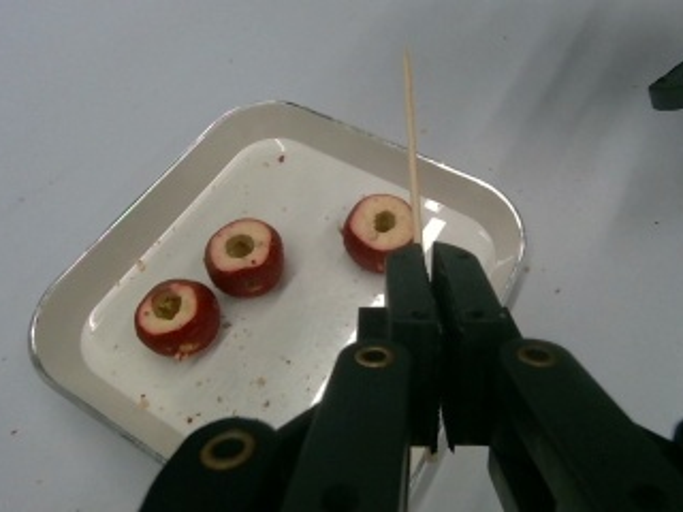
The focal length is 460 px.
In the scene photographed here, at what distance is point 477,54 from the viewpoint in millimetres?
260

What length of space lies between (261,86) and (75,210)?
11.3cm

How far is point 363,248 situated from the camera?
0.178 metres

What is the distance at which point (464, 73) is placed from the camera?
0.830ft

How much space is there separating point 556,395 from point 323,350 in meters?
0.124

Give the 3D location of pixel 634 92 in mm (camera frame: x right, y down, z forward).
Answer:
(159, -88, 237)

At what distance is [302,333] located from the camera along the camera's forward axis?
0.180m

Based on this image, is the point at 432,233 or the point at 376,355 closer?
the point at 376,355

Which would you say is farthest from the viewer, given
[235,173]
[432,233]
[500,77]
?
[500,77]

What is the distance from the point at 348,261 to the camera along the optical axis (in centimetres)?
19.5

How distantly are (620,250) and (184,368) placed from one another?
18.5 centimetres

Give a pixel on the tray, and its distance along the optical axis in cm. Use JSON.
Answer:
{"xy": [116, 242], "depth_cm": 19.4}

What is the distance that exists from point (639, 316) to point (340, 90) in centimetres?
18.2

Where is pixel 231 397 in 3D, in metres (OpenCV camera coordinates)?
(-0.039, 0.051, 0.170)

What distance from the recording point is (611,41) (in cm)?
25.9

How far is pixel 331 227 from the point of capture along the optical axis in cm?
20.4

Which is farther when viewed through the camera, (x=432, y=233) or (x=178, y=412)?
(x=432, y=233)

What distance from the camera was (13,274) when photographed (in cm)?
20.8
